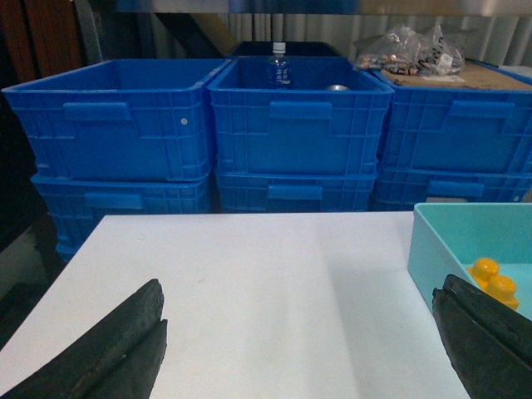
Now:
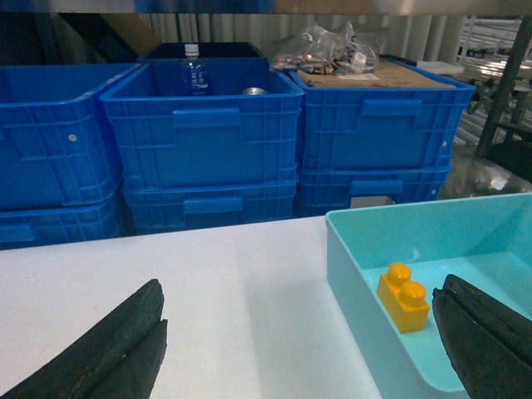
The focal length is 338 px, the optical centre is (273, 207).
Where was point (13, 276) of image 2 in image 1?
[126, 237]
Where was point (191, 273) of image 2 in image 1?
[277, 250]
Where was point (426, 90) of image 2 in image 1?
[520, 93]
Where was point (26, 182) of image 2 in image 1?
[140, 158]
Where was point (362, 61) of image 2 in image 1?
[448, 63]
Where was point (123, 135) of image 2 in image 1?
[223, 122]
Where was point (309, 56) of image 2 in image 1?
[394, 57]
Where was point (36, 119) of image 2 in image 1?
[158, 103]
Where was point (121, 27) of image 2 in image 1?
[207, 25]
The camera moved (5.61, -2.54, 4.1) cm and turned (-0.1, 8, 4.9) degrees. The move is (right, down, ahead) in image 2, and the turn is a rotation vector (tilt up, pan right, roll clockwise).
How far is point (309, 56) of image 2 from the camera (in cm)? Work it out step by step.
Same point in image 1: (394, 57)
Lens distortion: small
Corrected for the turn = (394, 57) rotated by (0.1, -8, -4.9) degrees = (331, 54)
Disparity in x = 331 - 309 = 22 px
Pixels from centre = 331 - 273 = 58 px
Depth = (focal length * move right - pixels from centre * move ahead) / disparity = (338 * 5.61 - 58 * 4.1) / 22 = (1896.18 - 237.8) / 22 = 1658.38 / 22 = 75.4 cm
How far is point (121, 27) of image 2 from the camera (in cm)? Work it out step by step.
Same point in image 1: (207, 25)
Lens distortion: small
Corrected for the turn = (207, 25) rotated by (0.1, -8, -4.9) degrees = (140, 25)
Disparity in x = 140 - 121 = 19 px
Pixels from centre = 140 - 273 = -133 px
Depth = (focal length * move right - pixels from centre * move ahead) / disparity = (338 * 5.61 - (-133) * 4.1) / 19 = (1896.18 - (-545.3)) / 19 = 2441.48 / 19 = 128.5 cm
